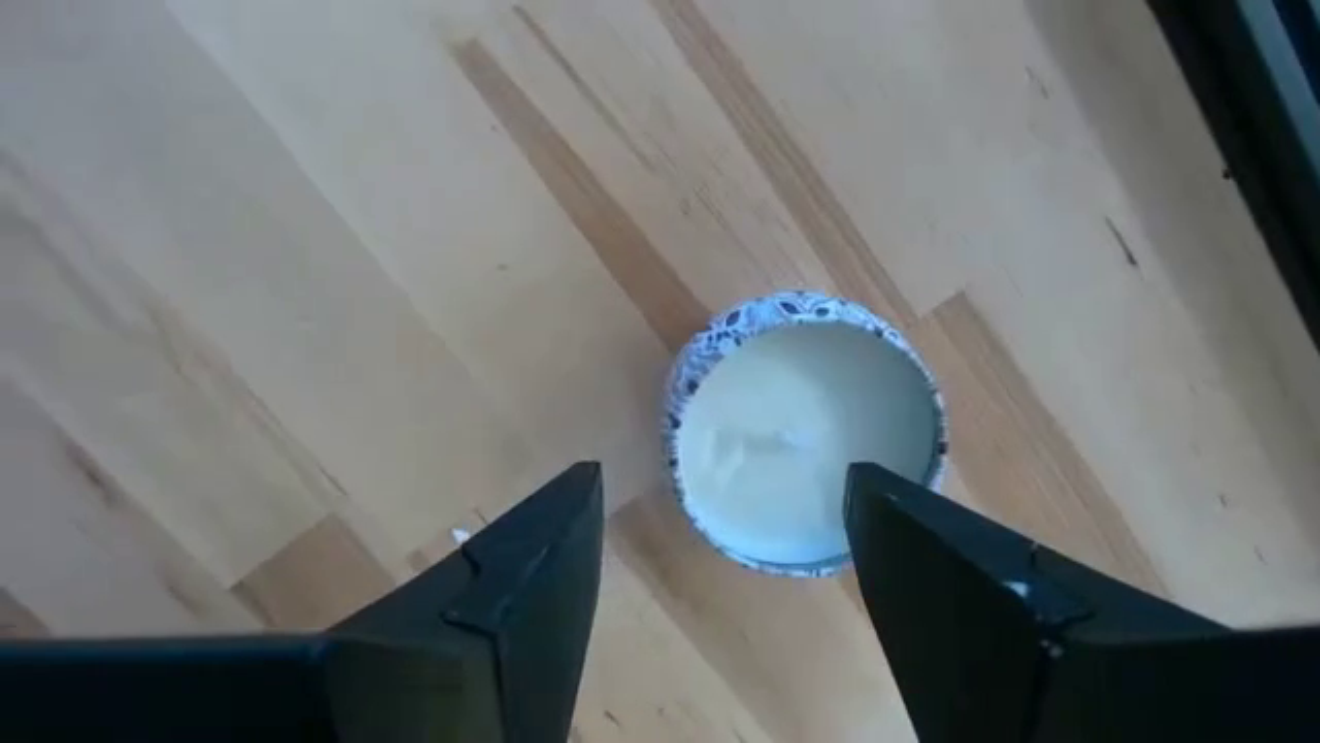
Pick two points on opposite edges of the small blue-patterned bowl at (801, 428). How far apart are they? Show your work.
True span ≈ 5.8 cm
Edges: (689, 518), (901, 337)
Apparent span = √((901 - 689)² + (518 - 337)²) = 279 px
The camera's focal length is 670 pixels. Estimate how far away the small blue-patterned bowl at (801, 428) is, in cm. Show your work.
Depth = focal length × true span / apparent span = 670 × 5.8 / 279 = 13.9 cm
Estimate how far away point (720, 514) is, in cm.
14.7
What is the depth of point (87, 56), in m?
0.147
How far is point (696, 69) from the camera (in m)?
0.154
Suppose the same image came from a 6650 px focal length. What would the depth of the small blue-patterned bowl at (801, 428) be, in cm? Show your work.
Depth = focal length × true span / apparent span = 6650 × 5.8 / 279 = 138.2 cm
